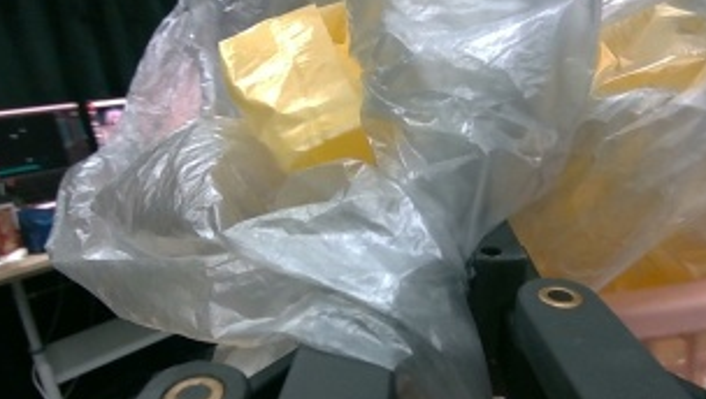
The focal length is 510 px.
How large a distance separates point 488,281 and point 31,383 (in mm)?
2232

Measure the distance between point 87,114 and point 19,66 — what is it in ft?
0.923

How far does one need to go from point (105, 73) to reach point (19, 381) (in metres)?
1.179

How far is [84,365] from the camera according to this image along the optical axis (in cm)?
182.5

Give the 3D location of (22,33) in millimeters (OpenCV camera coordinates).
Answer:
(-1183, -595, 1910)

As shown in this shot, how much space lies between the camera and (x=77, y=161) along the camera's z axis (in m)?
1.897

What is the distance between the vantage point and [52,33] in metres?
1.950

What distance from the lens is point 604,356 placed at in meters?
0.061

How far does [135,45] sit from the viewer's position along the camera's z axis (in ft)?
6.849

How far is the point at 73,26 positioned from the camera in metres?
1.980

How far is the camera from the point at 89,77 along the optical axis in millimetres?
1998

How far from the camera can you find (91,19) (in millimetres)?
2013

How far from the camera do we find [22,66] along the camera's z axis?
1922 millimetres

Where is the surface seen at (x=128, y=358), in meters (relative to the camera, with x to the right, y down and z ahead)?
(-0.905, 0.648, 2.093)

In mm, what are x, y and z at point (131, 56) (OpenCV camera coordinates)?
(-871, -563, 2073)
